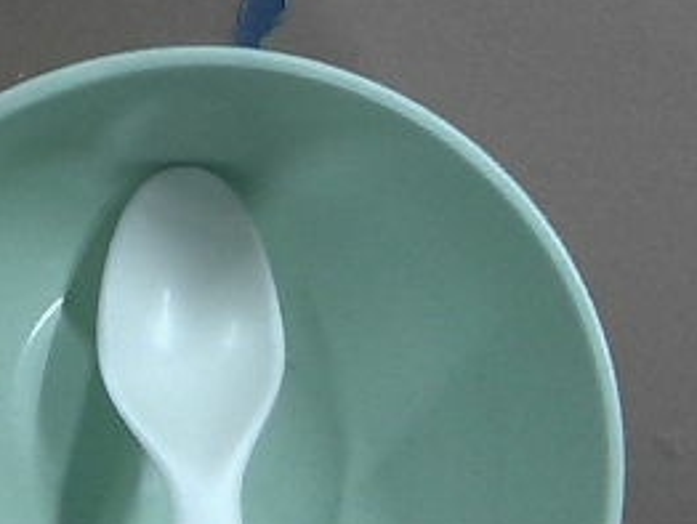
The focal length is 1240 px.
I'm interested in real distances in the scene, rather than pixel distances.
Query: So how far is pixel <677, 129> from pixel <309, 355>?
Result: 0.091 m
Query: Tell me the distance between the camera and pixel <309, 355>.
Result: 0.239 m
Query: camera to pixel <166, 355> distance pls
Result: 0.217 m
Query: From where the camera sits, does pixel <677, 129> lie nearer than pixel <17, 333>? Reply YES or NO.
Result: NO
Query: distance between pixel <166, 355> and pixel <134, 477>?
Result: 0.031 m
